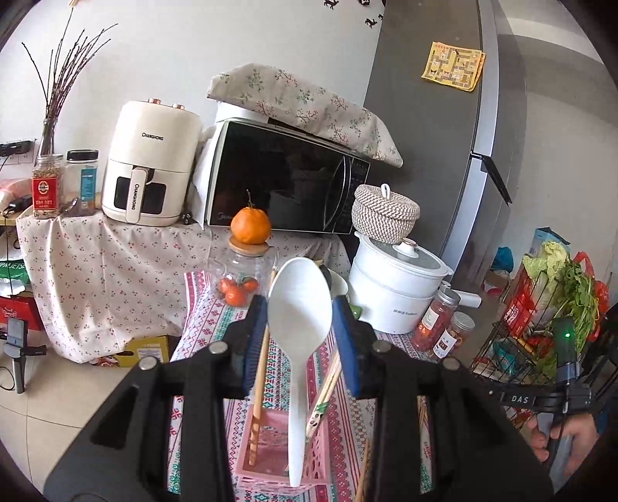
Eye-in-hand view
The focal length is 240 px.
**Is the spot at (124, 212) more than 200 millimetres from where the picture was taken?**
Yep.

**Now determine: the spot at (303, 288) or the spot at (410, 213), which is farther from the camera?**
The spot at (410, 213).

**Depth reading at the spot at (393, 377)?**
62 millimetres.

